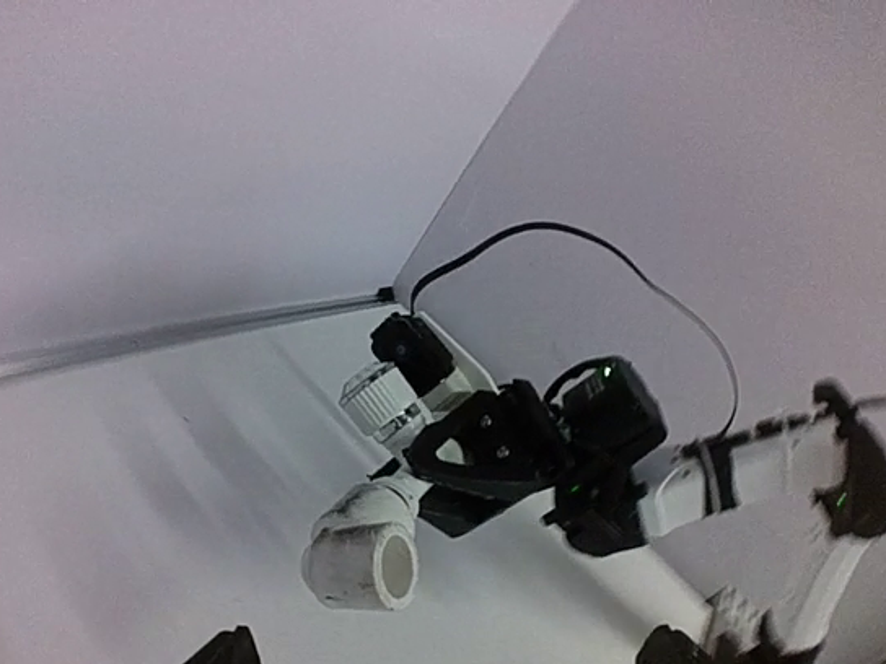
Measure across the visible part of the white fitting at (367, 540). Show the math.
True span ≈ 4.0 cm
Edge pixels: (313, 533), (413, 546)
Span in pixels = √((413 - 313)² + (546 - 533)²) = 101 px
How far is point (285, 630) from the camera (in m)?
0.402
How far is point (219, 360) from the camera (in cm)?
58.8
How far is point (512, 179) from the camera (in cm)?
80.8
